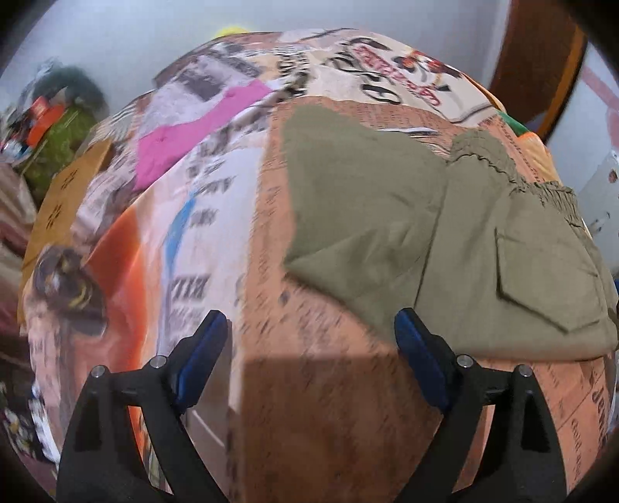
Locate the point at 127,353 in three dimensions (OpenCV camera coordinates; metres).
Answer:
(-0.176, 0.100, 0.162)

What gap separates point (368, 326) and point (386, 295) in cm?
1.8

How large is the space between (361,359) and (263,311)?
2.25 inches

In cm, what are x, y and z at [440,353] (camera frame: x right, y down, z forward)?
(4.7, 3.8, 7.1)

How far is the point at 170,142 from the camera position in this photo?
31.5cm

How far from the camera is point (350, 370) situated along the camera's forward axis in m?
0.097

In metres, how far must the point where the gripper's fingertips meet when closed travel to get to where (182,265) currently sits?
0.098

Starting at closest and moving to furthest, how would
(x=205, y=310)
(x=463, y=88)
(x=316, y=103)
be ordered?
(x=205, y=310)
(x=316, y=103)
(x=463, y=88)

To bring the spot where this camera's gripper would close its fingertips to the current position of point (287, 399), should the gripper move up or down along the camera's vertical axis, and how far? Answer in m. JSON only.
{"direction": "down", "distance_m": 0.034}

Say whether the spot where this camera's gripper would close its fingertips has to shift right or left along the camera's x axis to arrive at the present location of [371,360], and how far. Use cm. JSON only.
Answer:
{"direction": "right", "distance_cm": 2.8}

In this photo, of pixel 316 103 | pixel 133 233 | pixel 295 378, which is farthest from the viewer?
pixel 316 103

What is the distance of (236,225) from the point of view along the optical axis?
168 millimetres

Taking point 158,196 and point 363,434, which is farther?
point 158,196

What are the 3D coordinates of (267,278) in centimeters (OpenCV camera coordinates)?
(-2.5, 1.7, 13.7)

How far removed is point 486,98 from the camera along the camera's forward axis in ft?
0.999

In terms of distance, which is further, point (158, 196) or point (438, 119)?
point (438, 119)

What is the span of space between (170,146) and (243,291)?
1.031 feet

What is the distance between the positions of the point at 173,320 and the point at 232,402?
6.7cm

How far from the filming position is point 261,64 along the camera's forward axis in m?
0.404

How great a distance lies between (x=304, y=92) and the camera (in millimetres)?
282

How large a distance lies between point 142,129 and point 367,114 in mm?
458

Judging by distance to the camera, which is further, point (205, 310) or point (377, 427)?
point (205, 310)

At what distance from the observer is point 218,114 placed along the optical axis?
32.4 centimetres

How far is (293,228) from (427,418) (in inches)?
5.34

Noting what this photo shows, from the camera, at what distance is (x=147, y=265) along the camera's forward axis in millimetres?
203

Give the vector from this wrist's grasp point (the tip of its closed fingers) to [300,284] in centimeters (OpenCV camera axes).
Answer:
(-0.5, -1.6, 0.0)

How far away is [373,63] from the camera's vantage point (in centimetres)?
38.4
